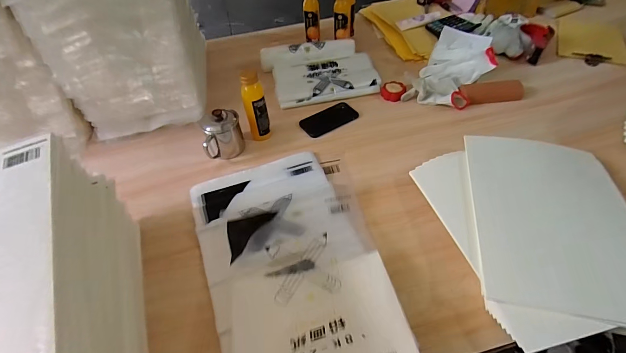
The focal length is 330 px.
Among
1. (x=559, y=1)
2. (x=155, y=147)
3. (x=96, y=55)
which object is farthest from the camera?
(x=559, y=1)

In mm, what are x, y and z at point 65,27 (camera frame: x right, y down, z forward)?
(-466, -280, 616)

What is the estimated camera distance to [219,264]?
577 mm

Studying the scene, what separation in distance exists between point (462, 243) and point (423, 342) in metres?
0.177

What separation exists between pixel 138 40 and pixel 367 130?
54.6cm

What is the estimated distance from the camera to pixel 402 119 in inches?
32.85

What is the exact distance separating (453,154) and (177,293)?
1.994 feet

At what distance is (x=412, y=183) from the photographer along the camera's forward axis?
68.3cm

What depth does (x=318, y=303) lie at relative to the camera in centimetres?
49.8

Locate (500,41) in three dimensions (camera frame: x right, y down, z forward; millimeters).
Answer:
(549, -397, 972)

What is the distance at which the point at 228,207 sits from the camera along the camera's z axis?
665 millimetres

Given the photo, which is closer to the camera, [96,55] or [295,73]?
[96,55]

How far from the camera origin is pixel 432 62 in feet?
2.977

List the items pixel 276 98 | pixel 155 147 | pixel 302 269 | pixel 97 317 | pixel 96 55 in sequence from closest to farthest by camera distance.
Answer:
1. pixel 97 317
2. pixel 302 269
3. pixel 96 55
4. pixel 155 147
5. pixel 276 98

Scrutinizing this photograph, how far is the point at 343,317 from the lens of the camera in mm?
469

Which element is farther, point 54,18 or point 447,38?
point 447,38

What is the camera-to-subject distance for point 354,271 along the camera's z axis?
1.743 ft

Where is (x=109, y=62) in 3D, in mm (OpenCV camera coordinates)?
(-436, -243, 700)

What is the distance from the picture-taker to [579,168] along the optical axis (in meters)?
0.593

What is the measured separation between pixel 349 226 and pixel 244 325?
0.253 m

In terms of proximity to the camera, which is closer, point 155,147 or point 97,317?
point 97,317

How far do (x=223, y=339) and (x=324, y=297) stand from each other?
0.166 m

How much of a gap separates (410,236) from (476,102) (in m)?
0.463
